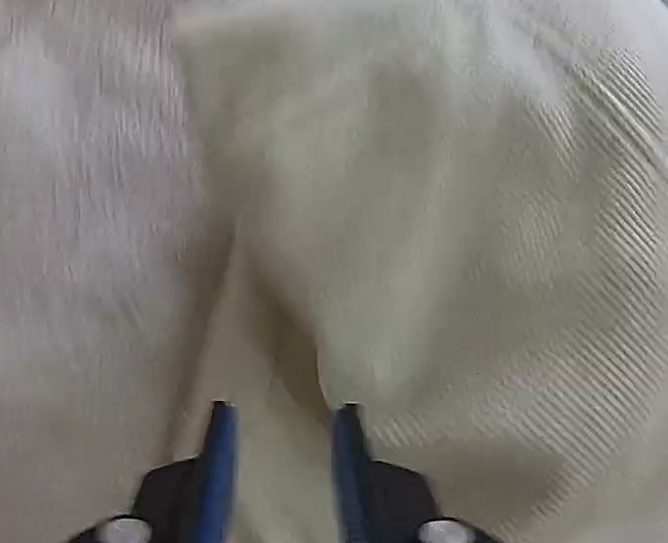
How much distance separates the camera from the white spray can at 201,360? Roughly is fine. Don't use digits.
Not in the image.

Where in the image can you see a cream knitted garment?
526,248

Order the spot at pixel 506,388 and the spot at pixel 41,138 by distance to the camera: which is closest?
The spot at pixel 506,388.

What is the true 3D distance from the spot at pixel 566,505 to the spot at pixel 318,76? Roughly is fine. Don't use digits.
Six inches.

